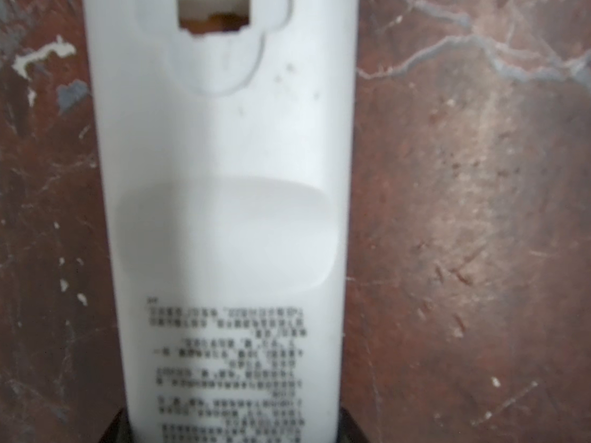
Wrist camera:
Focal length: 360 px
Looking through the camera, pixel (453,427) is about 0.100 m away.
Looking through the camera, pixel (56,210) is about 0.084 m away.
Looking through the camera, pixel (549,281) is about 0.091 m away.
